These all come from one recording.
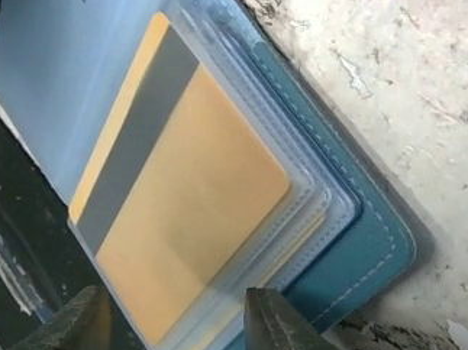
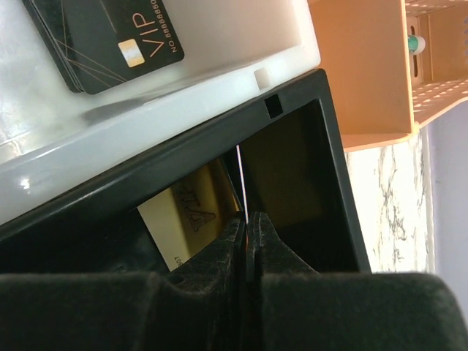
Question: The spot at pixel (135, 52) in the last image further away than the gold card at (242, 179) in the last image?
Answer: No.

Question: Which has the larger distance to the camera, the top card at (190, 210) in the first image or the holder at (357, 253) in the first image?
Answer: The top card.

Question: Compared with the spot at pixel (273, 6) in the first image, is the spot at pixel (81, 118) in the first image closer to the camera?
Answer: No.

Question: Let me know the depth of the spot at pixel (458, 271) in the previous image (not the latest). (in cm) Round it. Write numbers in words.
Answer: Twelve centimetres.

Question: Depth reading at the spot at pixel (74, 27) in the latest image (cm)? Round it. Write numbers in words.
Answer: Fourteen centimetres.

